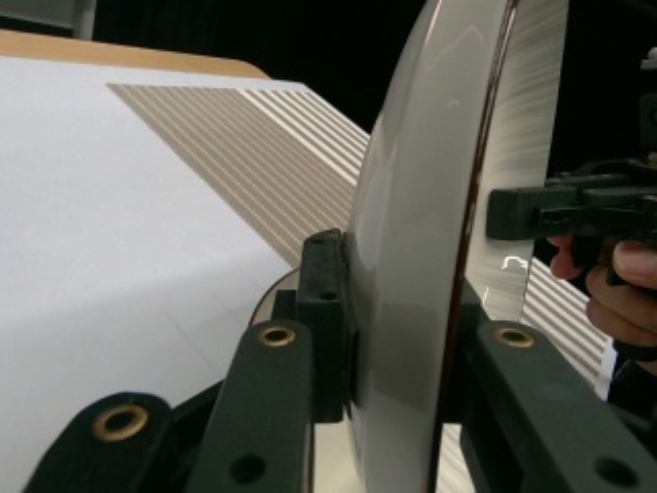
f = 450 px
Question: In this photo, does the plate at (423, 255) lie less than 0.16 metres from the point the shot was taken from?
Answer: yep

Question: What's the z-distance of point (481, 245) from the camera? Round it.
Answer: 0.21 metres from the camera.

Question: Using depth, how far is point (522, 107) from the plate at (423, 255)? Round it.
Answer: Best guess: 0.16 metres.

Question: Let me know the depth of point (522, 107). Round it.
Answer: Approximately 0.19 metres.

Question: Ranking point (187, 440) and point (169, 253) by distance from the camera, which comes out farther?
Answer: That would be point (169, 253).

